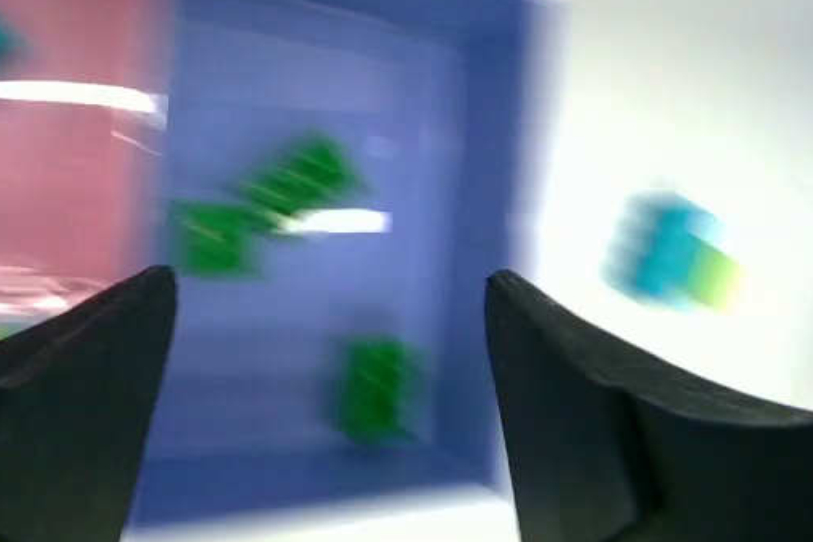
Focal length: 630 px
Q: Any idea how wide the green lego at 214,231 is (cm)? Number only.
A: 3.1
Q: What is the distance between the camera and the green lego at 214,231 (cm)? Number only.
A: 27.0
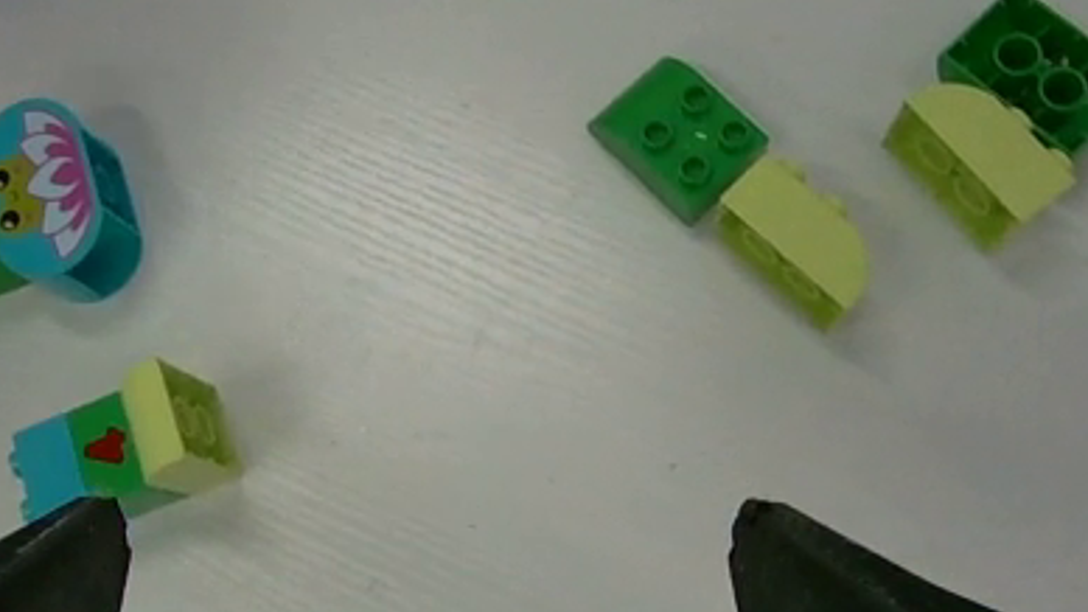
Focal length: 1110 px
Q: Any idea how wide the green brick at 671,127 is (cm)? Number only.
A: 4.4
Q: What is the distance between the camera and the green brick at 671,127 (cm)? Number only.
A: 33.0
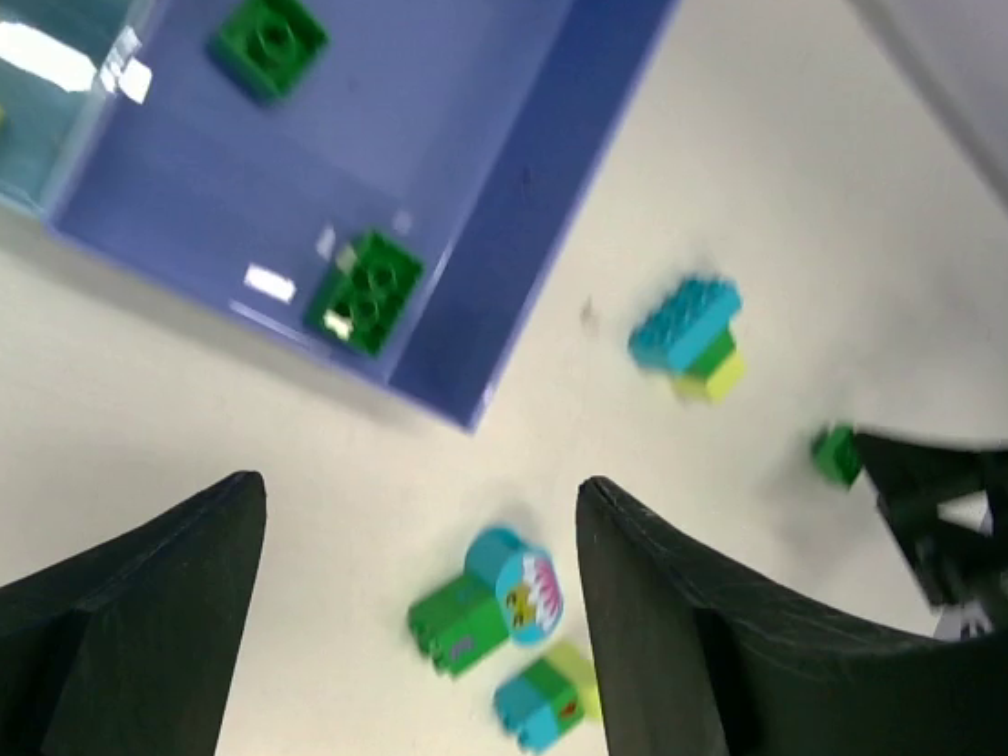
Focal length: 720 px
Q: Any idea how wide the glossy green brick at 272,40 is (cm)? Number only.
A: 3.6
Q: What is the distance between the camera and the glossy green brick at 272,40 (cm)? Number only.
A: 26.3
